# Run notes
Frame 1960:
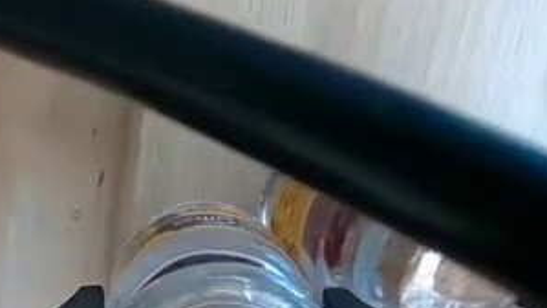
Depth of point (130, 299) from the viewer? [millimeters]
Its depth is about 90 mm.
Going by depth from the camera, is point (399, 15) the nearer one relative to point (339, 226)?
no
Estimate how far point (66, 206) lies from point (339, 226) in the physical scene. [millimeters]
Approximately 97 mm.
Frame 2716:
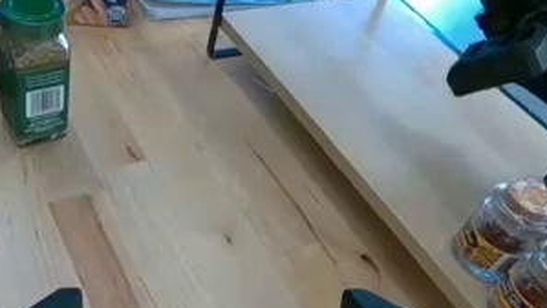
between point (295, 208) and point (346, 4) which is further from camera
Point (346, 4) is further.
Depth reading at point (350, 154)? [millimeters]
It's roughly 454 mm from the lens.
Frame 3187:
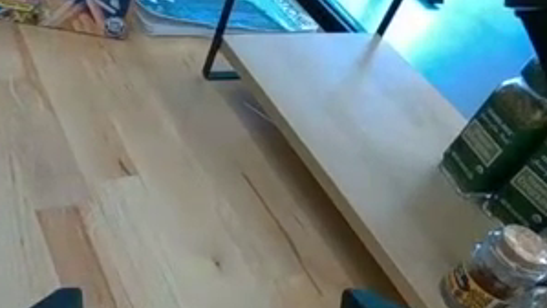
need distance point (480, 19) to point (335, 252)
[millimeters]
I'd say 3212 mm.
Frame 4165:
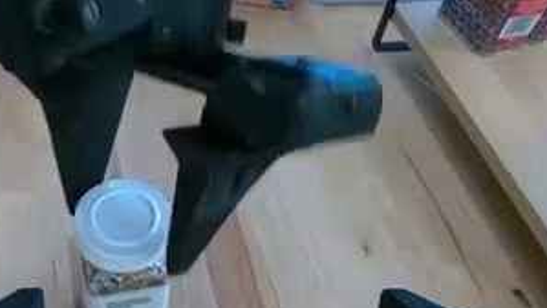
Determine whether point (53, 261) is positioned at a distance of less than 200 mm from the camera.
no
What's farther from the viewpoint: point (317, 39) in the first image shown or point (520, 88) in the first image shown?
I think point (520, 88) in the first image shown.
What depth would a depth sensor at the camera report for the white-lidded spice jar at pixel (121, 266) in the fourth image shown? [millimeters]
Depth: 255 mm.
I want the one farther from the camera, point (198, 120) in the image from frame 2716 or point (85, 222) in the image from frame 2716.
Farther: point (198, 120) in the image from frame 2716
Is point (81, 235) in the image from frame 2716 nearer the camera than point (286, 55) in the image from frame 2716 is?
yes
